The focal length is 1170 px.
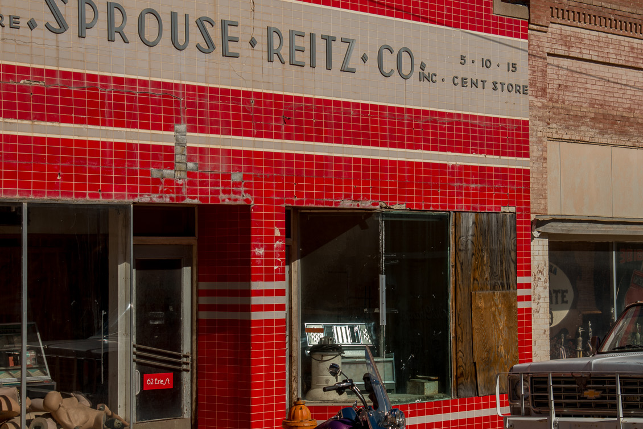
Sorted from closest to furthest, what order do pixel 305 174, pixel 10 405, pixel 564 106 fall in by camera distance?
1. pixel 10 405
2. pixel 305 174
3. pixel 564 106

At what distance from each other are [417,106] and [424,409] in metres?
3.78

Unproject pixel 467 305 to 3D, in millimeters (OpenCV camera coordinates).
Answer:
(1881, 1169, 15068)

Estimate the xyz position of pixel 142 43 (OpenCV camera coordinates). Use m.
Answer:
(-1.85, -1.77, 12.23)

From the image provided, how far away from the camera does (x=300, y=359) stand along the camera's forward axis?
45.4ft

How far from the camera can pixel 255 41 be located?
13172 millimetres

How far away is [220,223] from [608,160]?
6.70 metres

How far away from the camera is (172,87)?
12444 millimetres

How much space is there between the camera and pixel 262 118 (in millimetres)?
13187

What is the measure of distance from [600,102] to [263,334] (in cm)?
696

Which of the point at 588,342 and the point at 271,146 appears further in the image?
the point at 588,342

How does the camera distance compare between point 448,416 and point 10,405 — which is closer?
point 10,405

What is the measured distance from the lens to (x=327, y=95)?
545 inches

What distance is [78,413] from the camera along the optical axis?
11.9m

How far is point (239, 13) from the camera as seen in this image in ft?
42.9

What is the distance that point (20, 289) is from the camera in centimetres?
1147

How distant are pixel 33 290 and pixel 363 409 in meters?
4.34

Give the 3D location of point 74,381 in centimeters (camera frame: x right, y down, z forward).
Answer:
(-248, 168, 1194)

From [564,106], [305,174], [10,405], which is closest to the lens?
[10,405]

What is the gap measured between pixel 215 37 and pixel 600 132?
22.1ft

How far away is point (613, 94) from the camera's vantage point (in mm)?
17350

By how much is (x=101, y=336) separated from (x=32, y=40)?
3.09 metres

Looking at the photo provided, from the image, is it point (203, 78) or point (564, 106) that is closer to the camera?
point (203, 78)
